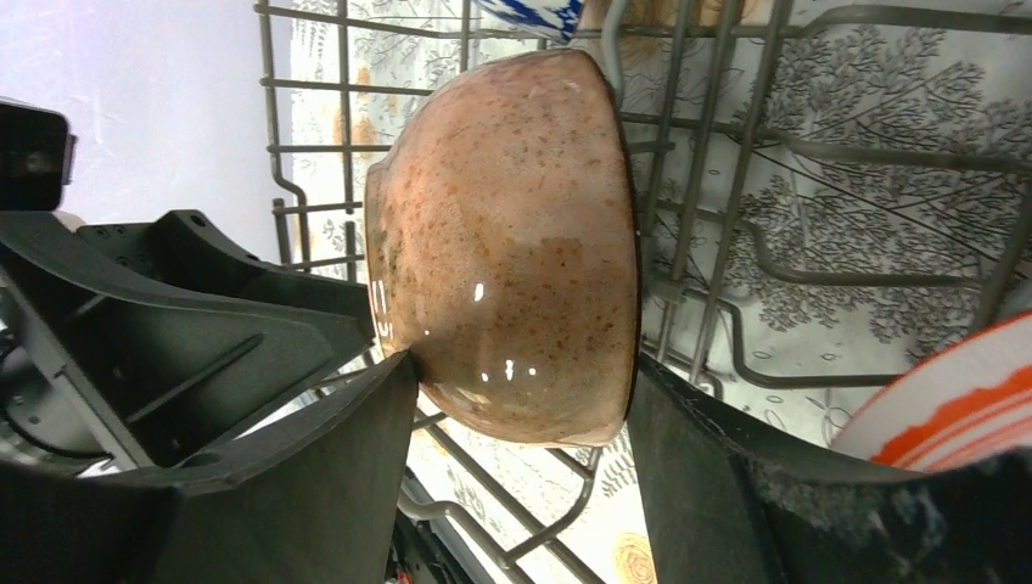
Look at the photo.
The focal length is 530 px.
distance from camera to the brown bowl: 12.1cm.
the brown bowl actual length: 10.2cm.
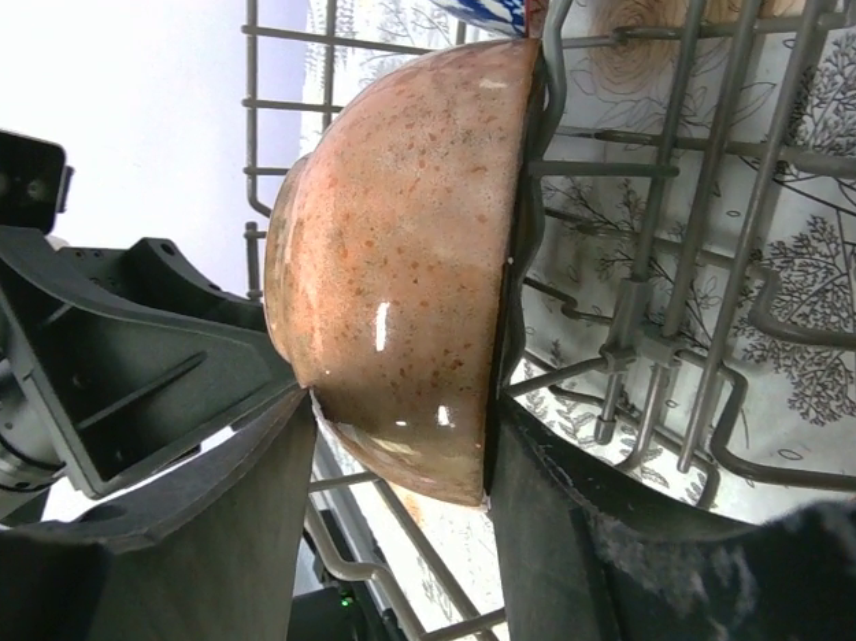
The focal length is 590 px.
distance from camera to the brown bowl: 11.8cm.
